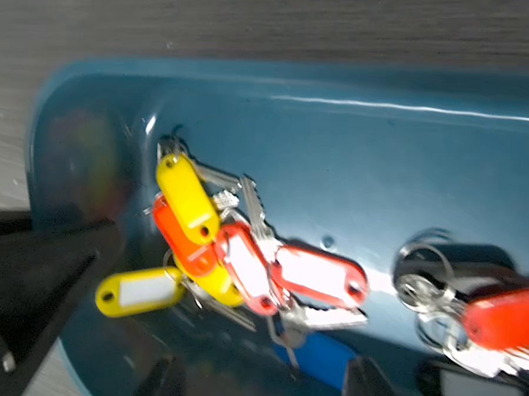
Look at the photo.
Q: If this shot were printed on clear film and looked at from the back, would the yellow tag at (180,183) appear on the left or right of the red-tagged key at (313,274)?
A: Right
Q: With the camera looking straight north, which compass direction, west or east, leads from the red-tagged key at (313,274) toward the yellow tag at (180,183)?
A: West
